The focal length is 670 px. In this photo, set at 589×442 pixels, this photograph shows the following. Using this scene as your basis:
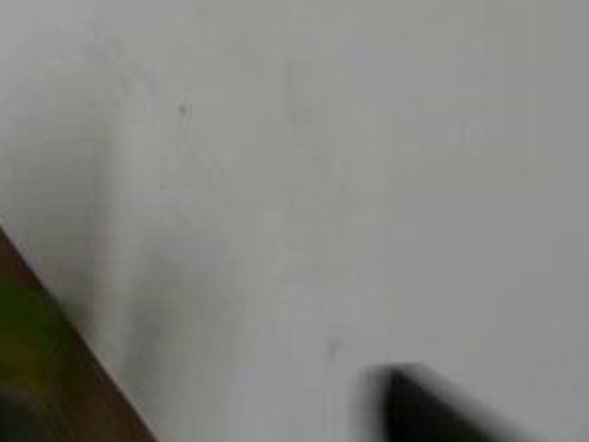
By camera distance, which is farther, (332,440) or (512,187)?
(332,440)

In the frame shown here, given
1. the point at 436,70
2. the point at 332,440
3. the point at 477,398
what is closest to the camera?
the point at 436,70

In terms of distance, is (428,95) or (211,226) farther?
(211,226)

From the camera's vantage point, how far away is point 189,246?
0.322m

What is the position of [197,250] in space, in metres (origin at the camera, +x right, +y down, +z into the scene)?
(-0.048, 0.014, 0.322)

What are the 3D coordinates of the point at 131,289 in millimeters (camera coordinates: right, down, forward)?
(-86, 36, 346)

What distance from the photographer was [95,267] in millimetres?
350

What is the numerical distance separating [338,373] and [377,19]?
0.160m

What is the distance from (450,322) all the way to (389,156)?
0.073m

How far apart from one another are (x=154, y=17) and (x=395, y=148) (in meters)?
0.116

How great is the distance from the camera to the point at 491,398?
0.976 ft

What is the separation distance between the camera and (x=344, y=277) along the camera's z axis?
29.9 cm

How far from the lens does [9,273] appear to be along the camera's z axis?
1.158 ft

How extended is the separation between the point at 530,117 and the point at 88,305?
0.790ft

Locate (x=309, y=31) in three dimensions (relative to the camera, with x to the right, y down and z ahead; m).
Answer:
(0.005, -0.074, 0.261)

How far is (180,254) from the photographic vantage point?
325 mm

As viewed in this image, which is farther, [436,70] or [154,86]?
[154,86]

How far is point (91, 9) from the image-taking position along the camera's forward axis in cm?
28.9

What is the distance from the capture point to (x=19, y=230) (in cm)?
36.0

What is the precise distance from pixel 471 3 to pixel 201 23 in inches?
4.15

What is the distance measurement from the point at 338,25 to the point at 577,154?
0.094m

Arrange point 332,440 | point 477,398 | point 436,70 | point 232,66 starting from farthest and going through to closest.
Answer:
point 332,440 > point 477,398 > point 232,66 > point 436,70

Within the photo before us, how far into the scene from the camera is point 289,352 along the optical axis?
0.326 meters
